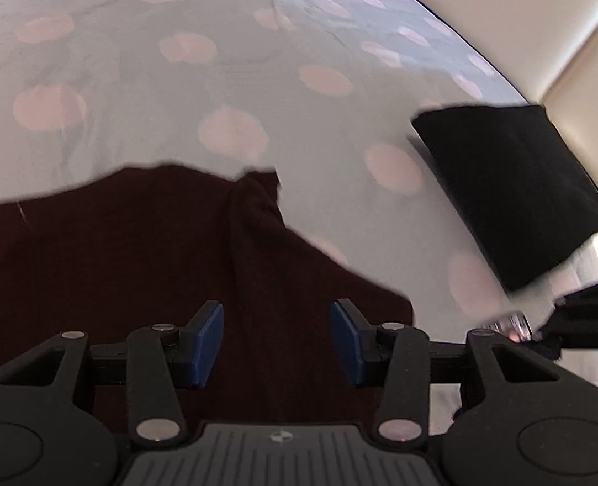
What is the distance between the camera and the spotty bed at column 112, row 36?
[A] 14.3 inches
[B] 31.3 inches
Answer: [A] 14.3 inches
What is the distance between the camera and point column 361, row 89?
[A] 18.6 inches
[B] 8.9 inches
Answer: [A] 18.6 inches
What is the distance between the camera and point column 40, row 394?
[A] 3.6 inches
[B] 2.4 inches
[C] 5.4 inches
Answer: [B] 2.4 inches
